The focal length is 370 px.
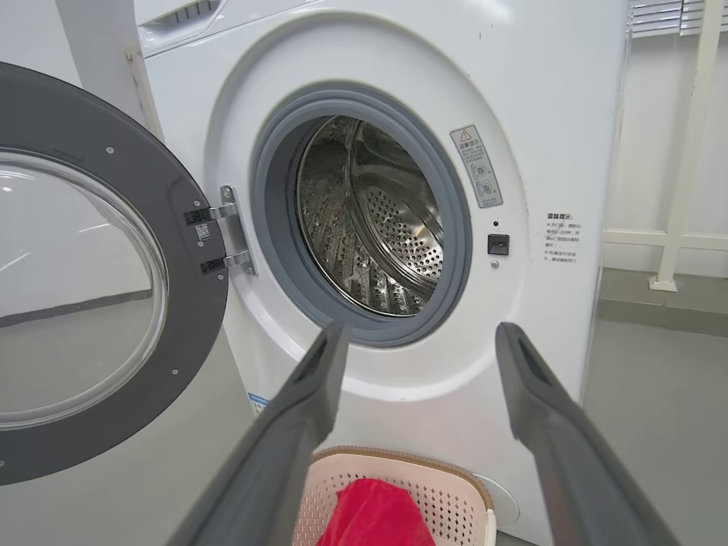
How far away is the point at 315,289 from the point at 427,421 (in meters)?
0.267

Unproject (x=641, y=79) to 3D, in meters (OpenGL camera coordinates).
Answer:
(0.737, 0.521, -0.888)

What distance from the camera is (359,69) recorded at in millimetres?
388

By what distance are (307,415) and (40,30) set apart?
183.5 centimetres

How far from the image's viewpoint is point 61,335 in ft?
1.460

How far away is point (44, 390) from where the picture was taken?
0.423 meters

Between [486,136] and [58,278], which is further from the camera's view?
[58,278]

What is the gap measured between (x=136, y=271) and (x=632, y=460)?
837 millimetres

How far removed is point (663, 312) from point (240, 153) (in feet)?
3.591

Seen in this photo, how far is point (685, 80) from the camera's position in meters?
0.835

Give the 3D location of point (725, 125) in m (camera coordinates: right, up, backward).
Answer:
(0.936, 0.386, -0.828)

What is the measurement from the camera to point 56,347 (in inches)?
17.33

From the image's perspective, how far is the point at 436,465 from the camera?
1.684 ft

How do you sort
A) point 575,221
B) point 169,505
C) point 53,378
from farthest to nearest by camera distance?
point 169,505
point 53,378
point 575,221

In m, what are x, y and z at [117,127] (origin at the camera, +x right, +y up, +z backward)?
(-0.293, 0.173, -0.462)

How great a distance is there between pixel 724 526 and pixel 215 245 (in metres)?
0.873

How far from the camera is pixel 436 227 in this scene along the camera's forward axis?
0.735 m

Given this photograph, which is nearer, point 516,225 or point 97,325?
point 516,225

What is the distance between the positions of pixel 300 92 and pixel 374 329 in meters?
0.321

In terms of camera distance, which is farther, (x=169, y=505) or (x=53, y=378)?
(x=169, y=505)

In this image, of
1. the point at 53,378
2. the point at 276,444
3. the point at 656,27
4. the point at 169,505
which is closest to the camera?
the point at 276,444

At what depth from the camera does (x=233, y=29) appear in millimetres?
441

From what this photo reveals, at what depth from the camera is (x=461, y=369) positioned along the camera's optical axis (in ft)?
1.516
